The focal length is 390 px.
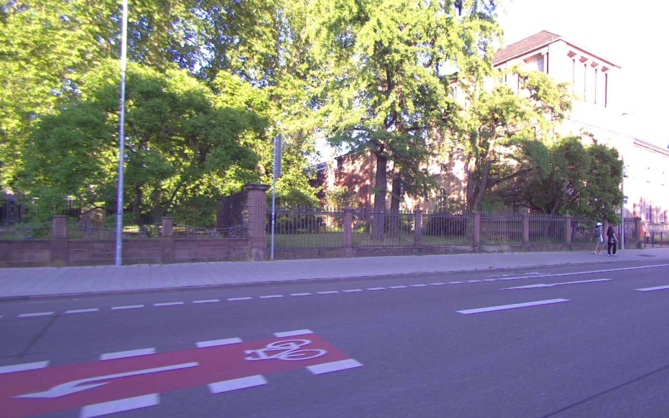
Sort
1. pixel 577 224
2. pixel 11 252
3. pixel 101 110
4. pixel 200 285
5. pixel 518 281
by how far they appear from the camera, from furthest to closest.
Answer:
pixel 577 224 > pixel 101 110 > pixel 11 252 > pixel 518 281 > pixel 200 285

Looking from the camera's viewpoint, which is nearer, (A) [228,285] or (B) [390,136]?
(A) [228,285]

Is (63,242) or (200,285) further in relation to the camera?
(63,242)

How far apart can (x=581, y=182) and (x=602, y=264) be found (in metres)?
8.82

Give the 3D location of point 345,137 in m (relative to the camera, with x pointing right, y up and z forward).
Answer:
(0.52, 3.07, 17.61)

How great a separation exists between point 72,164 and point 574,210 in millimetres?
25697

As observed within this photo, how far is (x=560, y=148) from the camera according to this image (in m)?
22.4

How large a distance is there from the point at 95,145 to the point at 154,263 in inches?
152

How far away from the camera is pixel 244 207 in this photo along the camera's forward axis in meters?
16.6

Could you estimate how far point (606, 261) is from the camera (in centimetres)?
1698

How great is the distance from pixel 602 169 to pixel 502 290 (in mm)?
18562

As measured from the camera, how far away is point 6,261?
11.8 m

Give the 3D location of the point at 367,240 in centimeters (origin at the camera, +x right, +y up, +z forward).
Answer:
(176, -159, 2035)

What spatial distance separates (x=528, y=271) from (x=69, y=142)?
1502 cm

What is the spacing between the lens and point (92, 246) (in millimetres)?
12733

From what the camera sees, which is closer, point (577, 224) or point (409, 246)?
point (409, 246)

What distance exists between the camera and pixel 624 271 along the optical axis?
1275cm

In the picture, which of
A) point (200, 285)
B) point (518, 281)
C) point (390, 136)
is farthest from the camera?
point (390, 136)

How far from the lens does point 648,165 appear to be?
41.9 m

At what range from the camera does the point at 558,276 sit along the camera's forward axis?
1153 cm

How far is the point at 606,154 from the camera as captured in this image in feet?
75.2

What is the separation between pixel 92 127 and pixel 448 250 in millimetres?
15153

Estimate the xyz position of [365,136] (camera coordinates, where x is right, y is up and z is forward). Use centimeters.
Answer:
(142, 314, 1784)
